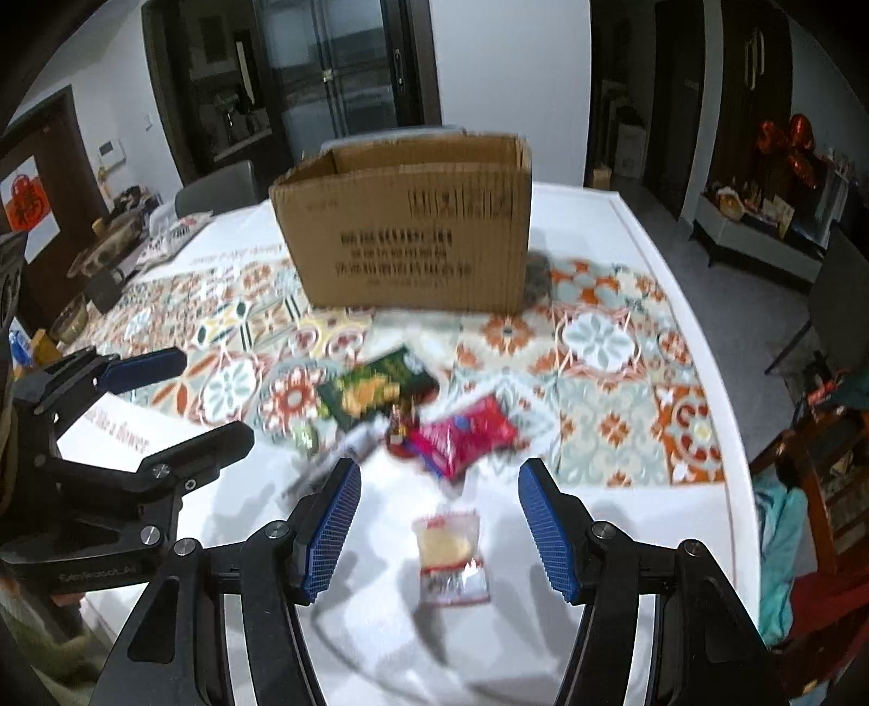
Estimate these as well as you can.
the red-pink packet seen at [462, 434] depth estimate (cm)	22
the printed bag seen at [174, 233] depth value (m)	0.58
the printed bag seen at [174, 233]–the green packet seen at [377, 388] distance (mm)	781
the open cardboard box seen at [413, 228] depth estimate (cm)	26
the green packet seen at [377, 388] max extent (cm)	9
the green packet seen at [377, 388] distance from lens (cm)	26
